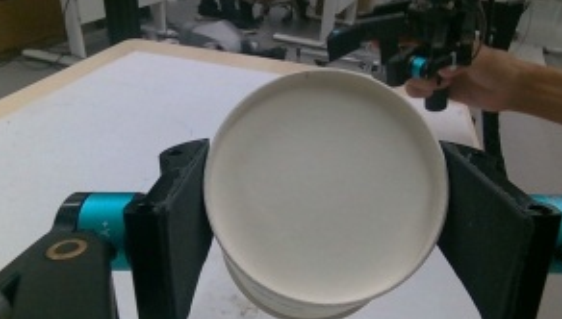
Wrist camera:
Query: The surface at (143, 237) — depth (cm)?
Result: 7.3 centimeters
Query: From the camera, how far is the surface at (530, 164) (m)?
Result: 1.672 meters
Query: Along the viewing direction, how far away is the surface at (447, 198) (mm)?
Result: 84 millimeters
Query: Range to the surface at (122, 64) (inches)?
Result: 24.6 inches
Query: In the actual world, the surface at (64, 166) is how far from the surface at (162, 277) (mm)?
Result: 360 millimeters
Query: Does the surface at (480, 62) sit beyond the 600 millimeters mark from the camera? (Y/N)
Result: N
